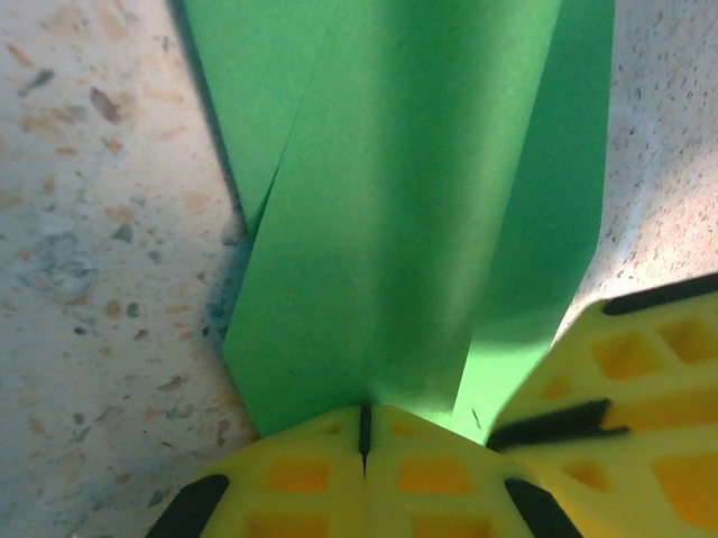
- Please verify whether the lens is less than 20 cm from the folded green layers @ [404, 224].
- yes
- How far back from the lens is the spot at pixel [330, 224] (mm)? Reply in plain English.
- The spot at pixel [330, 224] appears at a camera distance of 72 mm.
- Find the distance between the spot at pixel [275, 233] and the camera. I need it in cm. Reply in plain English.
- The spot at pixel [275, 233] sits 6.6 cm from the camera.
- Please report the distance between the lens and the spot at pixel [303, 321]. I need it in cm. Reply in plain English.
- The range from the camera to the spot at pixel [303, 321] is 7.5 cm.
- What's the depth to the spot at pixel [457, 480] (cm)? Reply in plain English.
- The z-distance from the camera to the spot at pixel [457, 480] is 6.5 cm.
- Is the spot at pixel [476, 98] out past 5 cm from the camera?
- yes
